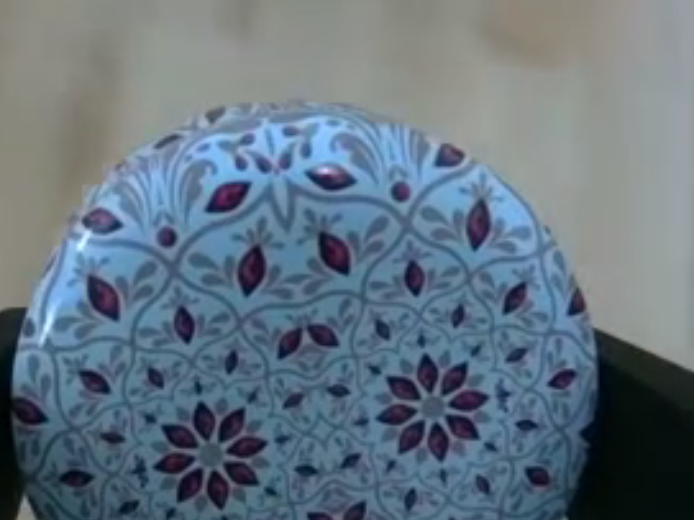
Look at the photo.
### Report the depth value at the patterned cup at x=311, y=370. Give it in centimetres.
approximately 8.3 centimetres

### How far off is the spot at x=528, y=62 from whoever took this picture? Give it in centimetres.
approximately 33.2 centimetres

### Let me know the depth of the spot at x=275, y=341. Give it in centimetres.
approximately 8.2 centimetres

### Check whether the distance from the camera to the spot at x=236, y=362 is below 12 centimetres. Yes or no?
yes

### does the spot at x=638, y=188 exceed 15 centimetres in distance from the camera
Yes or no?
yes

